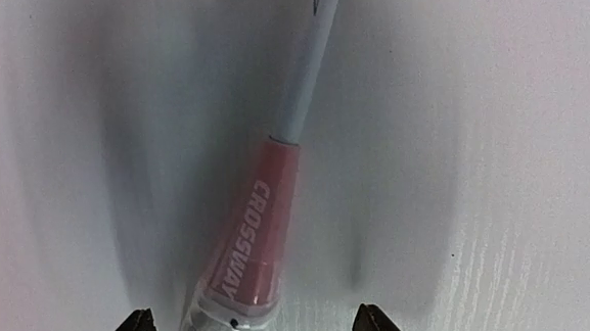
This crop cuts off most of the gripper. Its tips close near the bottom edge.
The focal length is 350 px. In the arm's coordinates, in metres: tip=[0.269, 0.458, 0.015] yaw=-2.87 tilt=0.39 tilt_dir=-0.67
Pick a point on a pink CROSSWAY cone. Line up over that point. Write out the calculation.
Pink CROSSWAY cone: at (247, 241)
Spot straight below the gripper: (256, 321)
Offset right in the image ~ -0.002 m
Offset up in the image ~ 0.025 m
Image right, in the arm's axes = (cos(yaw), sin(yaw)) = (cos(-2.87), sin(-2.87)) = (-0.963, -0.268)
Image up, in the arm's axes = (-sin(yaw), cos(yaw)) = (0.268, -0.963)
Move = offset right * image right + offset up * image up = -0.002 * (-0.963, -0.268) + 0.025 * (0.268, -0.963) = (0.009, -0.024) m
Goal = tip + move = (0.269, 0.458) + (0.009, -0.024) = (0.278, 0.434) m
Length of the move = sqrt(0.009**2 + (-0.024)**2) = 0.026 m
Already lined up (within 0.02 m)? 0.026 >= 0.02, so no
